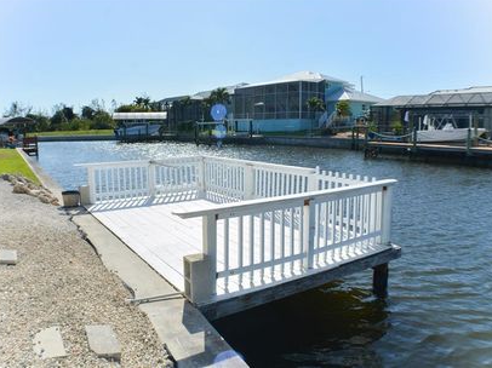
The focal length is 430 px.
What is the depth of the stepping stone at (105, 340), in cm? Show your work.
Opposite edges: (87, 343), (119, 343)
Physical size: about 23.4 cm
Size in the image = 119 - 87 = 32 px
Distance = focal length * physical size / size in the image = 430 * 23.4 / 32 = 314.4 cm
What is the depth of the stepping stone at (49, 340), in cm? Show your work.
Opposite edges: (33, 342), (63, 342)
Physical size: about 21.9 cm
Size in the image = 63 - 33 = 30 px
Distance = focal length * physical size / size in the image = 430 * 21.9 / 30 = 313.9 cm
